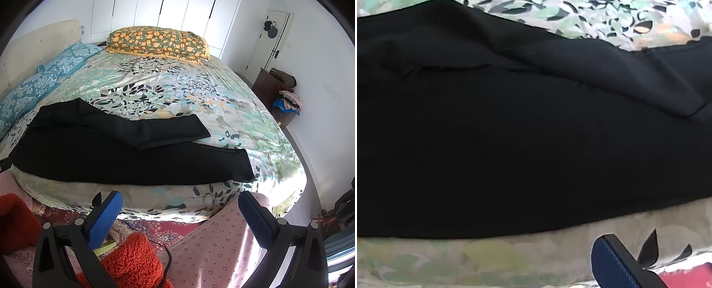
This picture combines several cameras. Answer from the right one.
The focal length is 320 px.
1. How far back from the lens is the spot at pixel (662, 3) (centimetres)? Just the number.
56.1
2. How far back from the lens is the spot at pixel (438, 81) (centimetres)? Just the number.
38.9
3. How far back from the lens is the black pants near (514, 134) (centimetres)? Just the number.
35.6
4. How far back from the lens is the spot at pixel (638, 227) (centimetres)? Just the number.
31.9
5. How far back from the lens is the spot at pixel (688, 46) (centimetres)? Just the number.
48.8
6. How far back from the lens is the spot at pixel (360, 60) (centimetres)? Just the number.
38.8
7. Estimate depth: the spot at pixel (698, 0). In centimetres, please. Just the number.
58.7
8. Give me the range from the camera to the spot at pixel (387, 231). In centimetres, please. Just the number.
28.6
